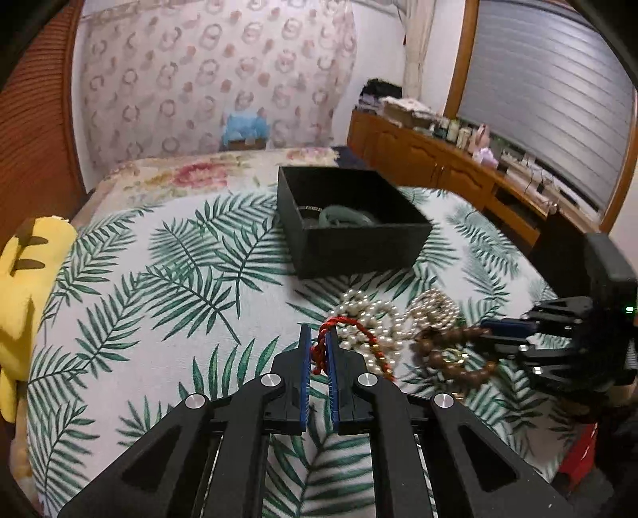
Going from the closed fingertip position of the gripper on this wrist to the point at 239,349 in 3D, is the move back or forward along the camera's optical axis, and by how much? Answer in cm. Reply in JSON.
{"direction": "forward", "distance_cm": 3.0}

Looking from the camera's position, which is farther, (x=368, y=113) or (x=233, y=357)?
(x=368, y=113)

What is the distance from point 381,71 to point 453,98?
756mm

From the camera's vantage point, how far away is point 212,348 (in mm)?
157

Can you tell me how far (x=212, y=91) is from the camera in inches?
54.54

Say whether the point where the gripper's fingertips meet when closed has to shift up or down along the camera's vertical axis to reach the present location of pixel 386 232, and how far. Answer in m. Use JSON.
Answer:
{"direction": "up", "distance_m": 0.068}

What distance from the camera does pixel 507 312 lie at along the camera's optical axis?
224 mm

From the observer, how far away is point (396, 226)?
7.84 inches

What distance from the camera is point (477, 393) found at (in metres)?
0.153

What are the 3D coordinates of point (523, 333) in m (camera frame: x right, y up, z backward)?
(0.189, -0.057, -0.163)

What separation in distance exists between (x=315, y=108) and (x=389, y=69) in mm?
866

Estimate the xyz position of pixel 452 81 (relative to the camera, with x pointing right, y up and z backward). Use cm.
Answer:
(105.8, 150.5, -128.3)

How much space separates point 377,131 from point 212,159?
1333mm

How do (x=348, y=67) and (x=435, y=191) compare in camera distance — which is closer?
(x=435, y=191)

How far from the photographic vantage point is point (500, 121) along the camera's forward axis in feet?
3.713

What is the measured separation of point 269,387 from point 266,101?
7.061 feet

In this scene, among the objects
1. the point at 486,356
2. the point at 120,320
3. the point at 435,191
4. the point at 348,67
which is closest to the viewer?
the point at 120,320

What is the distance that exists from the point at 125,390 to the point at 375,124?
2.160 m

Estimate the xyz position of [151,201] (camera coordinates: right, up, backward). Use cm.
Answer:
(-65.8, 27.6, -77.2)

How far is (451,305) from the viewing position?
0.688 ft

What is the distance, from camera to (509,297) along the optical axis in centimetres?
24.3

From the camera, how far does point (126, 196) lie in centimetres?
74.5

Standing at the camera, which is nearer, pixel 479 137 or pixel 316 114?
pixel 479 137

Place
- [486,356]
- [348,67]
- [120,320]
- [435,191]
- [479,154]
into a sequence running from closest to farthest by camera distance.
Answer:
1. [120,320]
2. [486,356]
3. [435,191]
4. [479,154]
5. [348,67]

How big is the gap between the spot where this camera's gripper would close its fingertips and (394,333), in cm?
8.0

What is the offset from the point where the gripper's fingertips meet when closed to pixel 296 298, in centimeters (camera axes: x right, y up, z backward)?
(-1.8, 1.2, -7.2)

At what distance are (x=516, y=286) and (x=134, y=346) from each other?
435 mm
